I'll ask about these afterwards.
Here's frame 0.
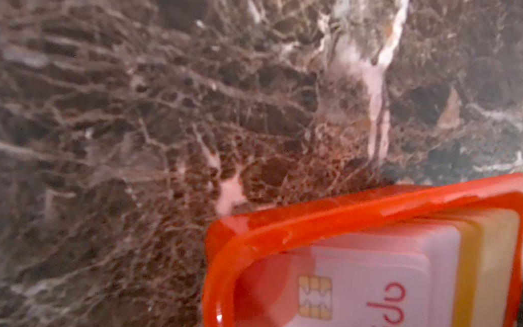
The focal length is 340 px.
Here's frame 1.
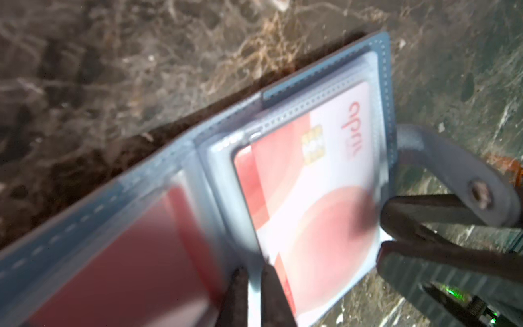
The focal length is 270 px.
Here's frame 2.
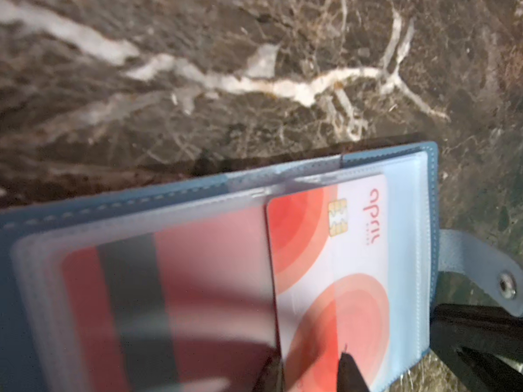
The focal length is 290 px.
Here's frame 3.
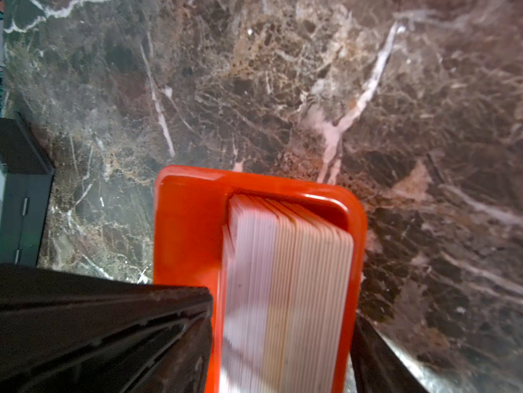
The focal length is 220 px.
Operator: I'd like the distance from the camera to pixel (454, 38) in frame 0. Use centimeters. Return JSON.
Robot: {"answer_cm": 12.4}
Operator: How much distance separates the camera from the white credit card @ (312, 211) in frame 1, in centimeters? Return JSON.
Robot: {"answer_cm": 9.9}
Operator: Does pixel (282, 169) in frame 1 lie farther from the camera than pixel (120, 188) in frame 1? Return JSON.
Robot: {"answer": true}
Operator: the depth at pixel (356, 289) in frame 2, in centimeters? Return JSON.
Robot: {"answer_cm": 10.5}
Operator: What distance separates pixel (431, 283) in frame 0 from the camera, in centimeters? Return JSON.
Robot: {"answer_cm": 7.6}
